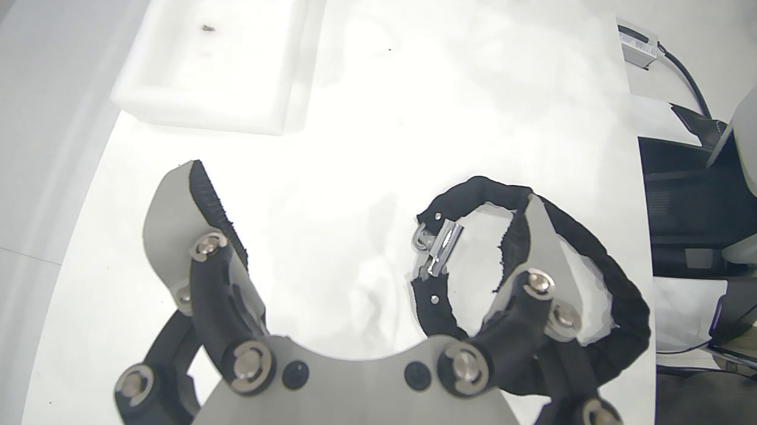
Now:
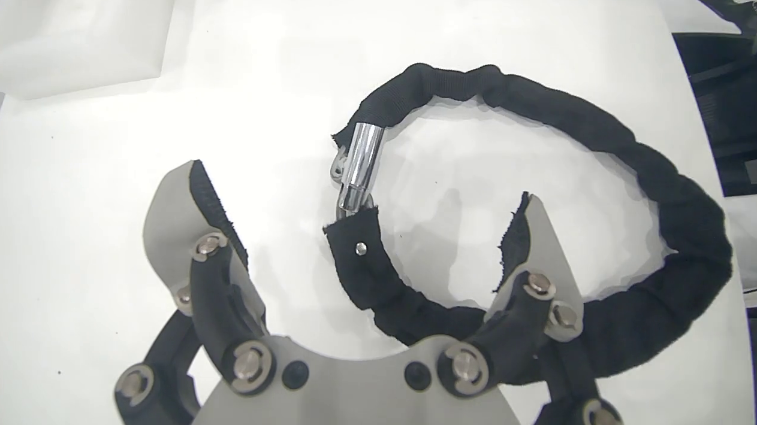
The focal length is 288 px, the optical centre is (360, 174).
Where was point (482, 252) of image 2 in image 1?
hidden
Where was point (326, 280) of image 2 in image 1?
[403, 315]
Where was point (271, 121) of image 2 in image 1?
[370, 192]
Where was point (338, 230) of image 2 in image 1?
[420, 285]
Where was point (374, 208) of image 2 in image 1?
[446, 274]
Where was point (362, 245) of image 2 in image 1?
[436, 297]
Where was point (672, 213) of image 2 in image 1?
[620, 303]
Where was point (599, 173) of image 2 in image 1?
[580, 269]
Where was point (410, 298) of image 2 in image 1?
[463, 335]
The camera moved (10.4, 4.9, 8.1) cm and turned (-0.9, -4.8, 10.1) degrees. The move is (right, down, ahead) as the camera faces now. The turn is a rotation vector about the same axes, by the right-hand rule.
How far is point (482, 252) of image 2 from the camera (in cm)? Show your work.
Match in image 1: hidden, so can't triangulate
Estimated depth ≈ 17.3 cm
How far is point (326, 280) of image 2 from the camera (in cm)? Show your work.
Match in image 1: (403, 315)
Lens distortion: small
Corrected for the turn = (403, 315) rotated by (0.9, 4.8, -10.1) degrees = (452, 300)
Disparity in x = 452 − 326 = 126 px
Pixels from centre = 452 − 360 = 92 px
Depth = (focal length × move right − pixels from centre × move ahead) ÷ disparity = (288 × 10.4 − 92 × 8.1) ÷ 126 = (2995.2 − 745.2) ÷ 126 = 2250 ÷ 126 = 17.9 cm
